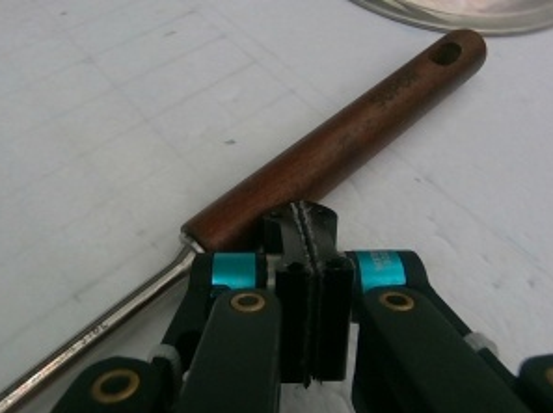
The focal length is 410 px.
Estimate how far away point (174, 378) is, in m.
0.063
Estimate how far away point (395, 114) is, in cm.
12.4
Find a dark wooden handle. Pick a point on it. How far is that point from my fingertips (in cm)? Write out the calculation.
Where the fingertips would meet: pixel (286, 246), depth ≈ 11.2 cm
Dark wooden handle: pixel (300, 175), depth ≈ 10.7 cm
Forward = object depth − fingertip depth = 10.7 − 11.2 = -0.5 cm
Right of the fingertips ≈ 0.3 cm
Down from the fingertips ≈ -1.9 cm
Distance = √(forward² + right² + down²) = √((-0.5)² + 0.3² + (-1.9)²) = 2.0 cm
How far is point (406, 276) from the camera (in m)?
0.075
